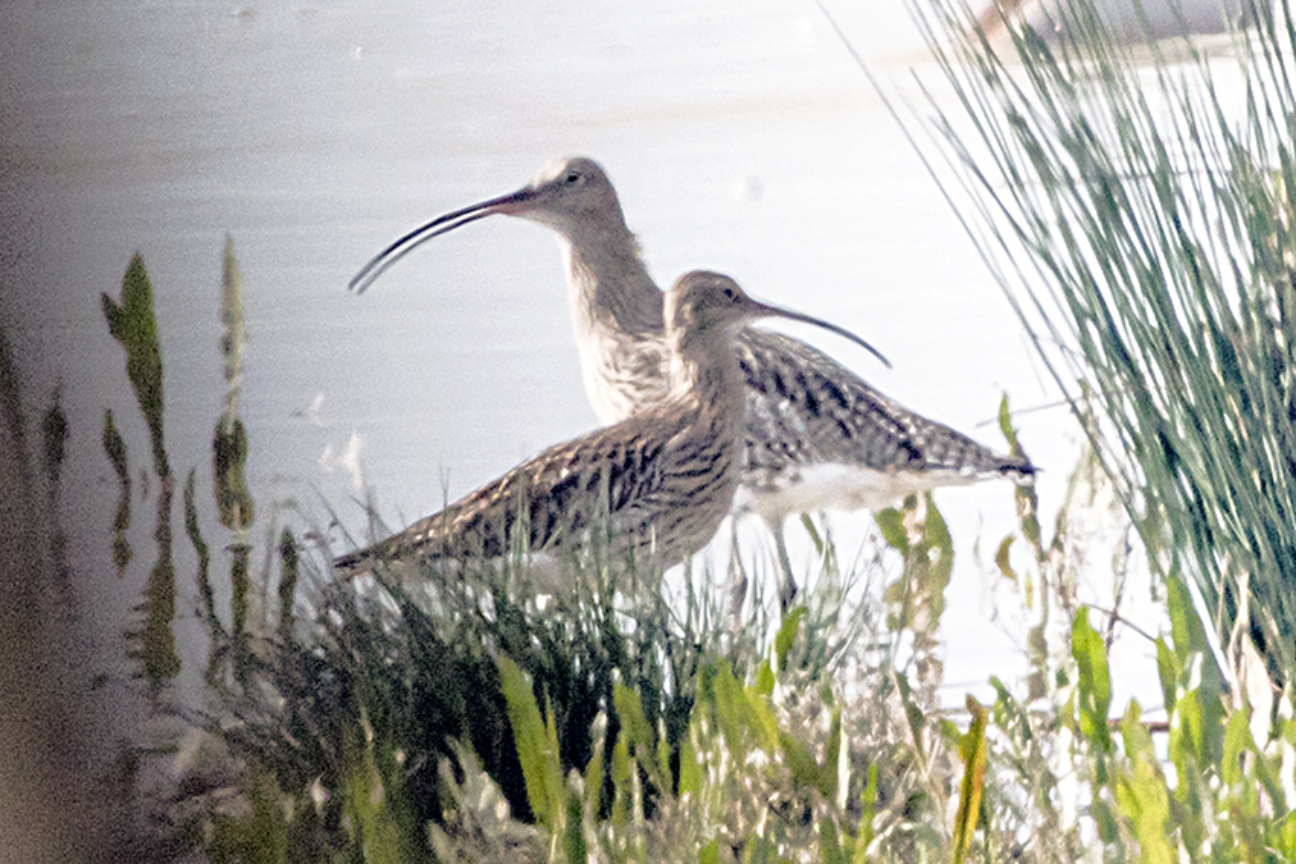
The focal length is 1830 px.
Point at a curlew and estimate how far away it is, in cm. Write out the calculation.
Position in the image: (781, 372)
Edge pixels: (465, 208), (1028, 482)
Size in the image = √((1028 - 465)² + (482 - 208)²) = 626 px
Real size ≈ 40.0 cm
Depth = focal length × real size / size in the image = 1830 × 40.0 / 626 = 116.9 cm
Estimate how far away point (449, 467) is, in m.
1.190
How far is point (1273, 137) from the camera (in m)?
1.065
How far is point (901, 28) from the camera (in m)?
1.123
